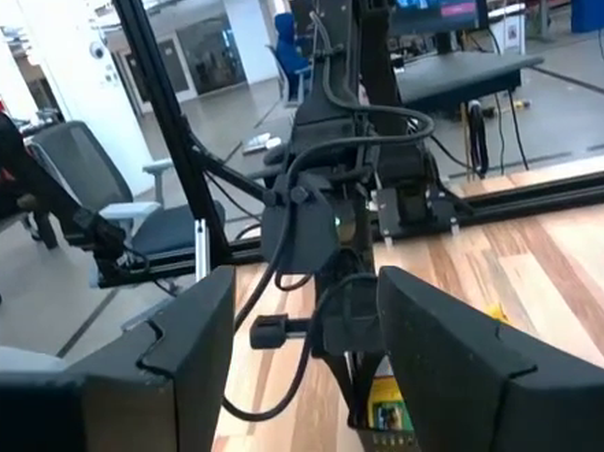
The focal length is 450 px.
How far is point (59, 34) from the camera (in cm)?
377.9
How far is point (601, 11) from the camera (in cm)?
512.5
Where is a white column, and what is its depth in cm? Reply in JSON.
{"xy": [70, 52], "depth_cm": 383.7}
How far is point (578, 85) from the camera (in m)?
4.099
